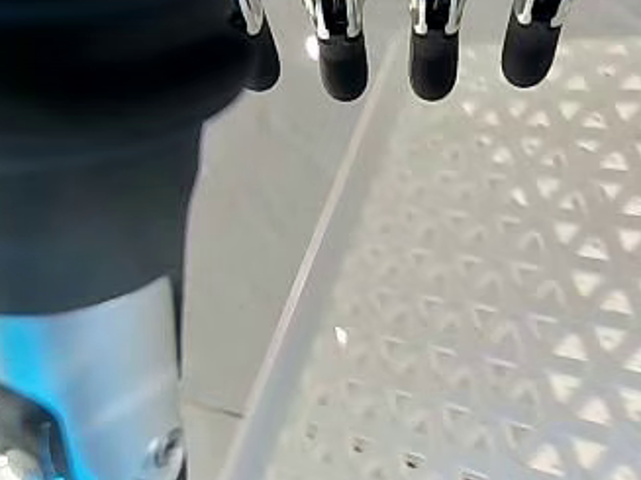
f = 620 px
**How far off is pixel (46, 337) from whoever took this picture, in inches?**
2.6 inches.

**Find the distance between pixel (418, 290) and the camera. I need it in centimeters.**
24.0 centimeters.

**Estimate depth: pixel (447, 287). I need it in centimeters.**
23.4 centimeters.

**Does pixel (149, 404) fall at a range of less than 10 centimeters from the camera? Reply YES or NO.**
YES.

